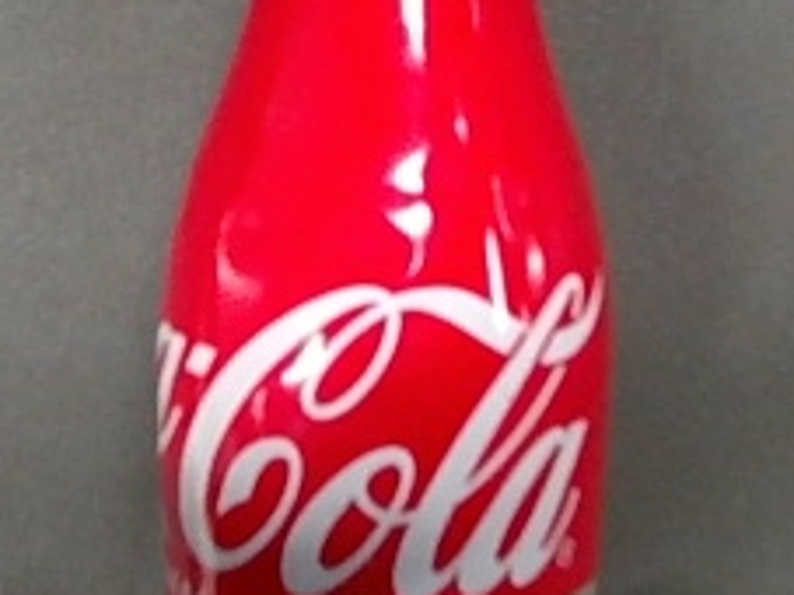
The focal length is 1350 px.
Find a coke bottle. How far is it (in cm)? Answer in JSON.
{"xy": [386, 390], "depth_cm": 13.1}
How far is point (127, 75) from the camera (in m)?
0.18
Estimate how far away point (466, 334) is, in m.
0.13
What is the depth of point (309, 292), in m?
0.13
